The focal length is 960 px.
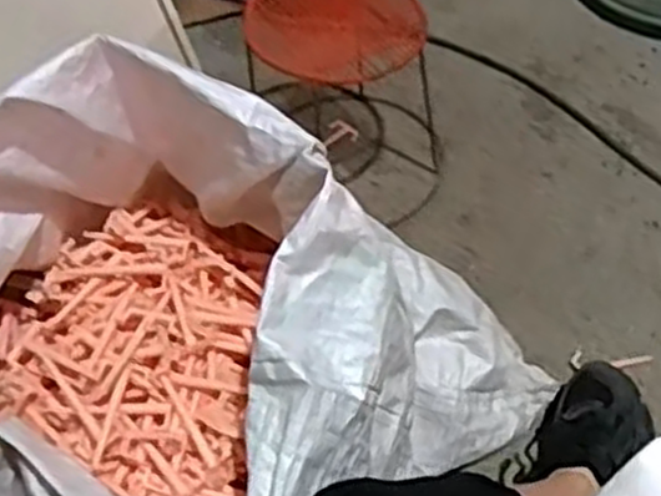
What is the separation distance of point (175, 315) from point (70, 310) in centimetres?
10.1

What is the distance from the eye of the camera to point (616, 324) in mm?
1169

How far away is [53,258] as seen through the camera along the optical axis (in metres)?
0.922

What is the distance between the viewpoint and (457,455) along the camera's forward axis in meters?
1.038

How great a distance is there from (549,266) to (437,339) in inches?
10.21

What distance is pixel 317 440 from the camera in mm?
707

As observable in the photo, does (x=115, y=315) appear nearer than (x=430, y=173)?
Yes

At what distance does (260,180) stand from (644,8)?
944 millimetres

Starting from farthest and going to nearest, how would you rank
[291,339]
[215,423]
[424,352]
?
[424,352]
[215,423]
[291,339]

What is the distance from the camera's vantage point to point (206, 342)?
0.865m

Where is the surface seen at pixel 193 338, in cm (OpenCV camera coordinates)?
(-12.1, 8.1, 86.5)

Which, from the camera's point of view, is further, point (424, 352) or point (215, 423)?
point (424, 352)

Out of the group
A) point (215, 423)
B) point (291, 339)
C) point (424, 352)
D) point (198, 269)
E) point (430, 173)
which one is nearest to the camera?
point (291, 339)

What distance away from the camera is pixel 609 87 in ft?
4.668

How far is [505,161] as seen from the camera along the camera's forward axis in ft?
4.435

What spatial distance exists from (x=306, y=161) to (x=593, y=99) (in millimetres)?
800

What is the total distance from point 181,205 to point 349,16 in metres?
0.419

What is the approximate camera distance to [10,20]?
3.463 ft

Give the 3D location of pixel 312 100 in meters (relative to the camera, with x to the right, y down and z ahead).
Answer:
(-0.026, -0.221, 1.430)

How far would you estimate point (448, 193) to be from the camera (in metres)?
1.324

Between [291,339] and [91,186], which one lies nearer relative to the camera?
[291,339]

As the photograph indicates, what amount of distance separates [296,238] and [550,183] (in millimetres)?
689

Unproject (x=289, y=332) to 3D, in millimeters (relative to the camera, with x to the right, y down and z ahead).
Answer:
(-30, 64, 729)
